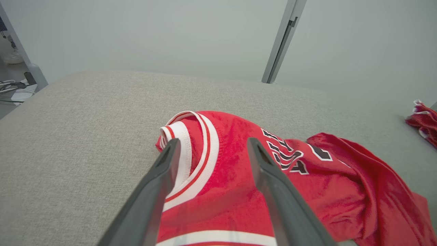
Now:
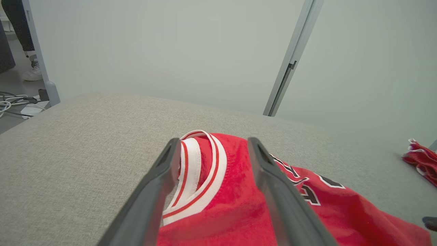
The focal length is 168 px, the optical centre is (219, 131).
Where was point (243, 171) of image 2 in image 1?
[236, 152]
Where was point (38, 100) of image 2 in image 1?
[26, 84]
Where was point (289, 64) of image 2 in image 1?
[289, 21]
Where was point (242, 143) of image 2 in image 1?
[235, 121]
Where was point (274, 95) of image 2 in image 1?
[273, 58]
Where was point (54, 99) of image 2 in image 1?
[41, 82]
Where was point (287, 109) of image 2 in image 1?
[287, 73]
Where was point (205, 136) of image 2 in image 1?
[194, 118]
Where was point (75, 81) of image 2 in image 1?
[58, 60]
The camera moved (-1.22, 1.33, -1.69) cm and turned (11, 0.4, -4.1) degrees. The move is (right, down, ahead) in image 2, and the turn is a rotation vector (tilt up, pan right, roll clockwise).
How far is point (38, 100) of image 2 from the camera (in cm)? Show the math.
In image 1: (26, 84)
Lens distortion: too large to triangulate
Depth by eye ≈ 95.0 cm
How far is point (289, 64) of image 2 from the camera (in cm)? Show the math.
In image 1: (289, 21)
Lens distortion: small
Without the rotation = (289, 21) rotated by (-11, -0.4, 4.1) degrees = (287, 67)
Shift in y = 67 - 64 = 3 px, too small to triangulate
Depth by eye ≈ 70.4 cm
